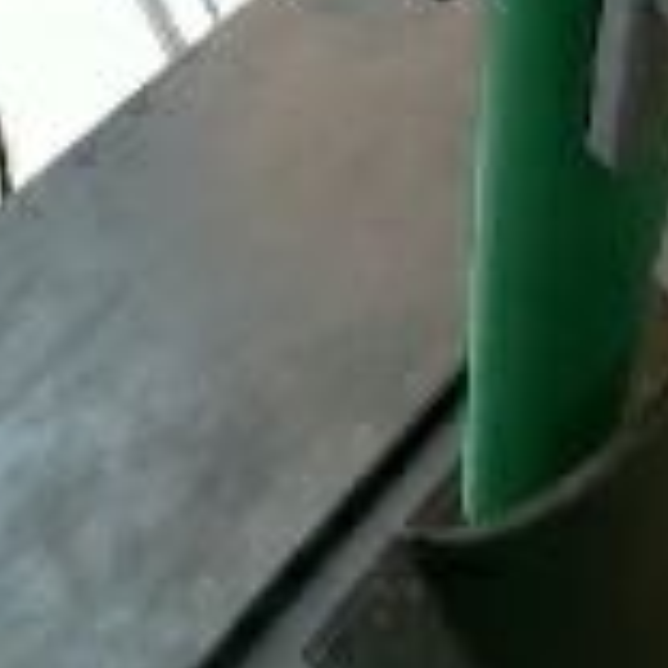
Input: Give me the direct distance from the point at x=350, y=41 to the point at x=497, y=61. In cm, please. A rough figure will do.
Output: 36 centimeters
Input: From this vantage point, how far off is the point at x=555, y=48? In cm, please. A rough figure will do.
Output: 13 centimeters
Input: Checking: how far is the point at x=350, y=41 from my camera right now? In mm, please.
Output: 485 millimeters
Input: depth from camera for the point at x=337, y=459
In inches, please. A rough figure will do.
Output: 15 inches
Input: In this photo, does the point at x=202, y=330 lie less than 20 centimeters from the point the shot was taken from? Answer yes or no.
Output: No
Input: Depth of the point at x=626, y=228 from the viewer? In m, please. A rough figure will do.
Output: 0.15 meters
